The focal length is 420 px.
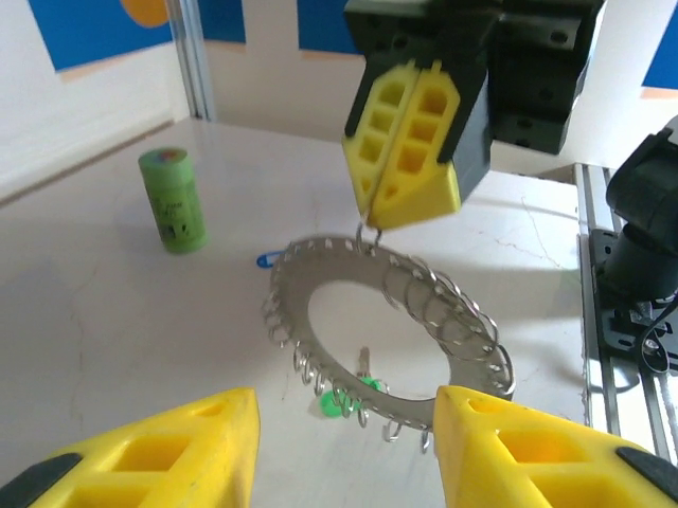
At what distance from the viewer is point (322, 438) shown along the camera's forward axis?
0.29 metres

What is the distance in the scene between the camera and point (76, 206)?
54.9 cm

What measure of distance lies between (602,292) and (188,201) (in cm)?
42.8

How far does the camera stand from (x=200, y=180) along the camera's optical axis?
60.9cm

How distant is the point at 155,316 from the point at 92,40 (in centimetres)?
52.0

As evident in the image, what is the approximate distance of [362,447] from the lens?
29.0cm

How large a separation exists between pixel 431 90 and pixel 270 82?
718 mm

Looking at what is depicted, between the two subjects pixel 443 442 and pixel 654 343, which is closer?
pixel 443 442

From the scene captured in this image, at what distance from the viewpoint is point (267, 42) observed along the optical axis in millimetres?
762

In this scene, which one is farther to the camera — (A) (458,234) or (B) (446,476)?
(A) (458,234)

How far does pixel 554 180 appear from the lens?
2.264ft

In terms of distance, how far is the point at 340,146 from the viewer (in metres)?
0.71

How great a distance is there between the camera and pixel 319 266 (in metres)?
0.18

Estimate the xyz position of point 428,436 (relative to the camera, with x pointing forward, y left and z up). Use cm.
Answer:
(29.5, -6.3, -13.0)

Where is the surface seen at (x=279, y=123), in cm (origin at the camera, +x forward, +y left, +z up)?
(84.4, 12.3, 26.4)

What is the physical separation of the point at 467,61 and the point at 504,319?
0.29 m

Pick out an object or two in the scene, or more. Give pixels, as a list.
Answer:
- green-headed key [341,400]
- keyring [455,321]

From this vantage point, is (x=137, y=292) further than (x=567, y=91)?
Yes
